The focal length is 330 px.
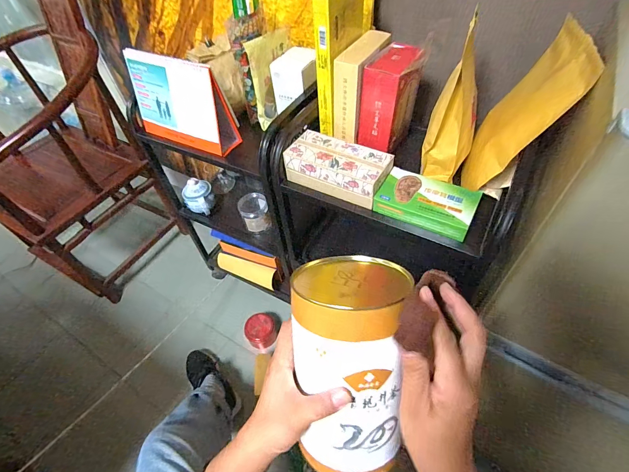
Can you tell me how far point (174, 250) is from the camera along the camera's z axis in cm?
144.8

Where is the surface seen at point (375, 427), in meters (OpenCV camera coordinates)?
(0.054, 0.171, 0.292)

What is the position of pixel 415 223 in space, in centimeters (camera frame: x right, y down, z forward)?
(17.8, -2.2, 58.0)

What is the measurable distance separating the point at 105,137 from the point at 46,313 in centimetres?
89.3

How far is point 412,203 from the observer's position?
1.889 ft

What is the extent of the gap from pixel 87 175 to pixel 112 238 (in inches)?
21.59

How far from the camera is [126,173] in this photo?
1.16 m

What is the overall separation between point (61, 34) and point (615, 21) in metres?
1.46

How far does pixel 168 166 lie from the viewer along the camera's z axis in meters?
1.49

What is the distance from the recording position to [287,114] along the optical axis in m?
0.68

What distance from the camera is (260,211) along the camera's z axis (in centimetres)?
97.6

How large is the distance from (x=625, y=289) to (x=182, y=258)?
4.863 feet

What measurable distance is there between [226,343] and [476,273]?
3.047ft

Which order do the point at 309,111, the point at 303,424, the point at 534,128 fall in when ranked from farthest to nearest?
1. the point at 309,111
2. the point at 534,128
3. the point at 303,424

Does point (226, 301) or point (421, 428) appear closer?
point (421, 428)

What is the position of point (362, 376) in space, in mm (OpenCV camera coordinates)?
(40, 118, 275)

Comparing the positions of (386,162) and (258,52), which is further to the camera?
(258,52)

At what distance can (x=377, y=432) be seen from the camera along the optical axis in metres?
0.29

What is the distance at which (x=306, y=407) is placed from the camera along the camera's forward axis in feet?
0.93

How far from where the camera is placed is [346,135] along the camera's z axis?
2.292ft

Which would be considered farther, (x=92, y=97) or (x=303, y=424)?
(x=92, y=97)

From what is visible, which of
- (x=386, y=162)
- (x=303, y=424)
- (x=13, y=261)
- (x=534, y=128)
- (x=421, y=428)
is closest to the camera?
(x=421, y=428)

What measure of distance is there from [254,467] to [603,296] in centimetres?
100.3
